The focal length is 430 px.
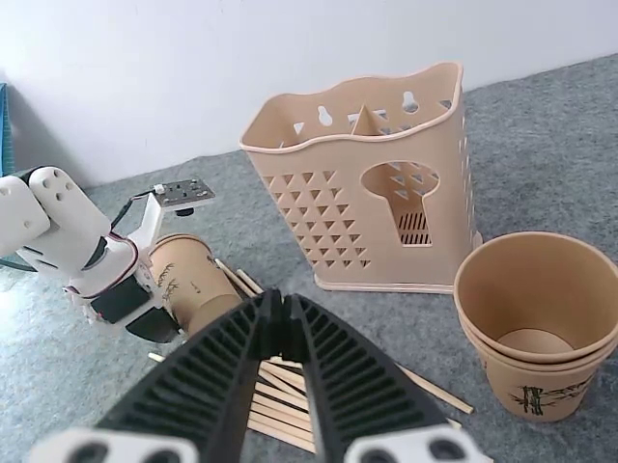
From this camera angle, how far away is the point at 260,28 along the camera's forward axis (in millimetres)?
526

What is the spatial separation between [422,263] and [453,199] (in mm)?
68

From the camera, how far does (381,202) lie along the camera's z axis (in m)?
0.295

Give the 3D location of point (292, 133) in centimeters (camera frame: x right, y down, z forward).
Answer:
(-2.1, -8.1, 35.5)

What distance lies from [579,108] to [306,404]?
1.313 feet

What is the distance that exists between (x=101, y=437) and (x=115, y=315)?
253mm

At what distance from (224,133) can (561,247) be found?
50.2 cm

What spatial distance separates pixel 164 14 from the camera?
1.725 feet

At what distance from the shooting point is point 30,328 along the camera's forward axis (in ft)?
1.648

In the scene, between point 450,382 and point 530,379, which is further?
point 450,382

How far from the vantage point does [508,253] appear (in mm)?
244

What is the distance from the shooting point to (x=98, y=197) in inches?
27.11

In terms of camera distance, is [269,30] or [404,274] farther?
[269,30]

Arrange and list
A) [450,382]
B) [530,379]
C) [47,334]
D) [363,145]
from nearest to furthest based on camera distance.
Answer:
[530,379] → [363,145] → [450,382] → [47,334]

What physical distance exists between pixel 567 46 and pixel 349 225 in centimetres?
38.0

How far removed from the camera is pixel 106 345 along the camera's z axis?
1.433 feet

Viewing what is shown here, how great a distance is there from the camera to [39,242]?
27.0 centimetres

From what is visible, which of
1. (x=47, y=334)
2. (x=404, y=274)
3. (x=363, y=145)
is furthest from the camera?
(x=47, y=334)

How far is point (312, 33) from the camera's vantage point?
523 mm

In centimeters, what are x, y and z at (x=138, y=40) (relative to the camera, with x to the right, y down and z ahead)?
(-22.7, -24.1, 55.1)

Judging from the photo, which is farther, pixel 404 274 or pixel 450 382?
pixel 404 274

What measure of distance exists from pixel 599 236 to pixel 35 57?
0.685 metres

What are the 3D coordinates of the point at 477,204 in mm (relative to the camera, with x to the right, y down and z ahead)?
(147, -26, 404)
